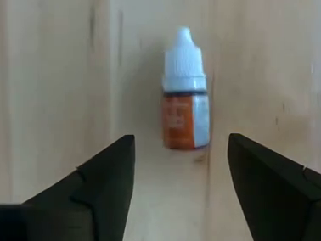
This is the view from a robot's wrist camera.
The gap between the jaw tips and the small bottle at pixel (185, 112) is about 1.6 cm.
